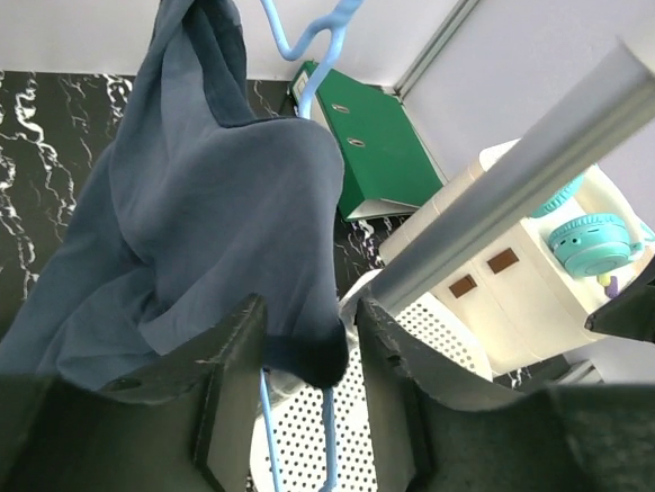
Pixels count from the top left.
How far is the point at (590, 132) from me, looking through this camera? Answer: Approximately 11.4 cm.
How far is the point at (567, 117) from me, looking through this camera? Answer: Approximately 11.7 cm.
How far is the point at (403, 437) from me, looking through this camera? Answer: Approximately 7.7 cm.
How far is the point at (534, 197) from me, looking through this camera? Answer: Approximately 13.4 cm.
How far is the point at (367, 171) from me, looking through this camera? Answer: Approximately 74.5 cm.
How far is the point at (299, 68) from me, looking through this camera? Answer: Approximately 87.7 cm.
